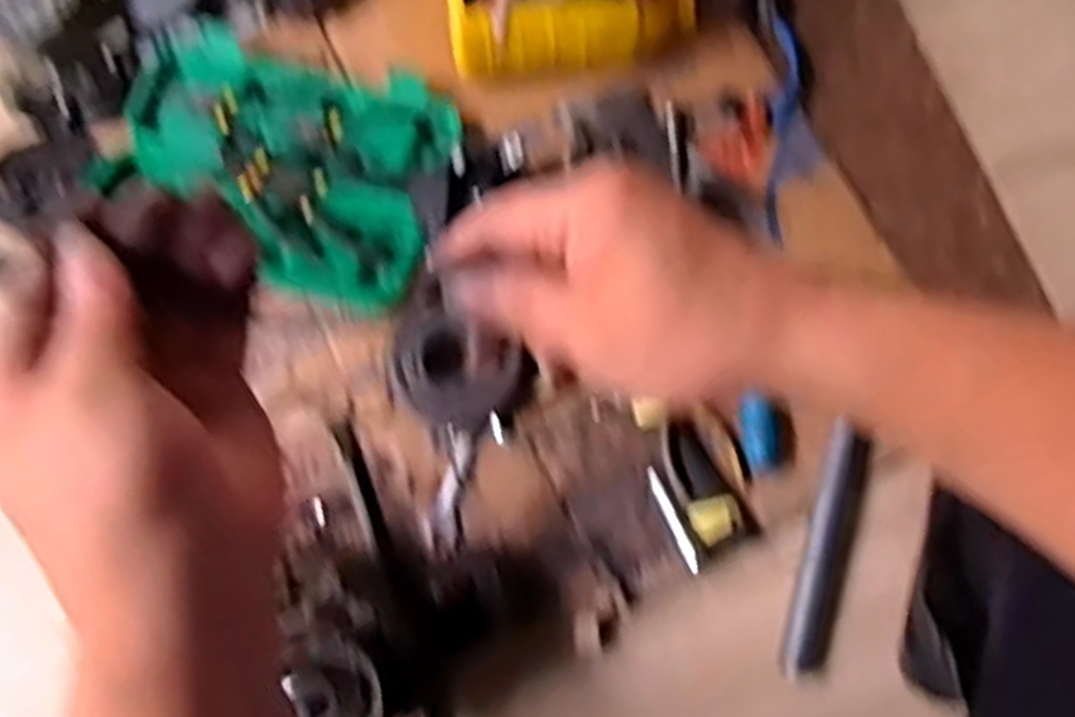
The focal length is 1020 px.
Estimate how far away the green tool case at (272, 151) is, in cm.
93.9
